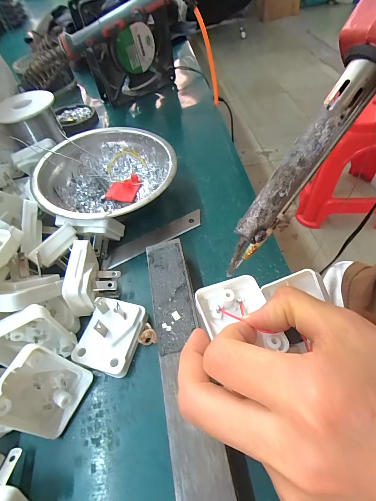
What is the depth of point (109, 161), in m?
0.239
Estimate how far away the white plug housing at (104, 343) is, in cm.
18.2
